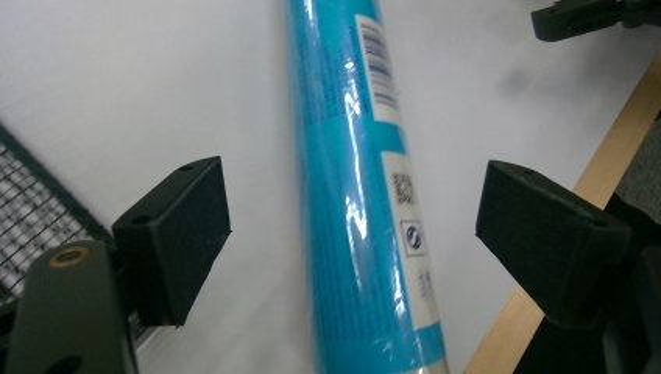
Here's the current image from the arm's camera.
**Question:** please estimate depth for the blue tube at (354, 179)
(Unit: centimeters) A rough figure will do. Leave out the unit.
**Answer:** 15

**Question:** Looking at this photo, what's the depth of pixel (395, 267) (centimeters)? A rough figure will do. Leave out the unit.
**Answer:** 14

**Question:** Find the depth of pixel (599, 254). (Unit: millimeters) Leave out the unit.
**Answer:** 67

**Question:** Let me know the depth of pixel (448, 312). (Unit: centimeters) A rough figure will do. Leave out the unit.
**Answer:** 19

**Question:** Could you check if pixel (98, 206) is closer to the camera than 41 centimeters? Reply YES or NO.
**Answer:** YES

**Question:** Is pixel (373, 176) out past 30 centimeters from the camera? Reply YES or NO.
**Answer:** NO

